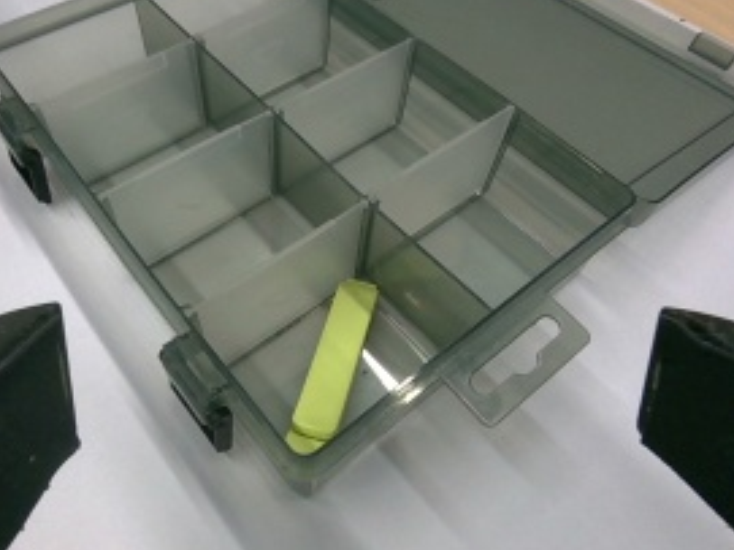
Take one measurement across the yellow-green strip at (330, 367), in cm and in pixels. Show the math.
Real size ~ 1.4 cm
Edge pixels: (312, 361), (355, 376)
Size in the image = sqrt((355 - 312)**2 + (376 - 361)**2) = 46 px
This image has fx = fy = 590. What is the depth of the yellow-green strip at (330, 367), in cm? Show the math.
Depth = focal length * real size / size in the image = 590 * 1.4 / 46 = 18.0 cm
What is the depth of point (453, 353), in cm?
14.7
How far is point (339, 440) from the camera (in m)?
0.133
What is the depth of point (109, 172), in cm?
22.9
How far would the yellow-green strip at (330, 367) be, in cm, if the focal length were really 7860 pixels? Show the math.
Depth = focal length * real size / size in the image = 7860 * 1.4 / 46 = 239.2 cm
